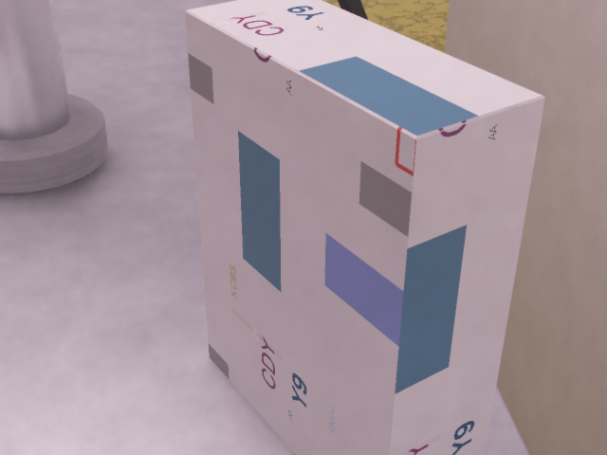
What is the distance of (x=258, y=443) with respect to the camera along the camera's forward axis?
1.405 ft

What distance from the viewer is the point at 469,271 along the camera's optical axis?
1.038 ft

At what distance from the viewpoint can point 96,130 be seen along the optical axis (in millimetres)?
664

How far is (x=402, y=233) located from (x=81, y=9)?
0.840 metres

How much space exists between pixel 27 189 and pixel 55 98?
73 mm

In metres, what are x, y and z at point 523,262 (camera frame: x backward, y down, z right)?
(-1.213, 0.050, 0.317)

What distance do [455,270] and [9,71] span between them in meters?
0.426

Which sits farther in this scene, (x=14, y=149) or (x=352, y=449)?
(x=14, y=149)

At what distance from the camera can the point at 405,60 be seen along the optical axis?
324 mm

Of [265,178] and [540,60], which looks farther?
[540,60]

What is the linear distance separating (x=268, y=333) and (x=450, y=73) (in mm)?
159

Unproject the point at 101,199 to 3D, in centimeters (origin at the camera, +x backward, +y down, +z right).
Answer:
(-63.6, -2.1, -15.2)

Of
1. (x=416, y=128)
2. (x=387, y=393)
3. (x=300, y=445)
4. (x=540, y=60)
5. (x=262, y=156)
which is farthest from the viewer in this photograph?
(x=540, y=60)

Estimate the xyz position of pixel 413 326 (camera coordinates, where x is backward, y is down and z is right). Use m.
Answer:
(-0.311, 0.037, 0.041)

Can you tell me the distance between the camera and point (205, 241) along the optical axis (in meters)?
0.436

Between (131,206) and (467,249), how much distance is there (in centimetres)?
37.1

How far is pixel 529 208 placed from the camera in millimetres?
1175

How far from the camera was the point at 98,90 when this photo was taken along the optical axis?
2.670 feet

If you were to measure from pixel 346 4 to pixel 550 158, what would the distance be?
2.285 feet

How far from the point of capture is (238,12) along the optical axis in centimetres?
37.2

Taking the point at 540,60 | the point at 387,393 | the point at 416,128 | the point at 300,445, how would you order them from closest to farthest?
the point at 416,128 < the point at 387,393 < the point at 300,445 < the point at 540,60

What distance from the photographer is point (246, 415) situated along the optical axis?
1.459 ft

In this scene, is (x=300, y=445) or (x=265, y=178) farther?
(x=300, y=445)
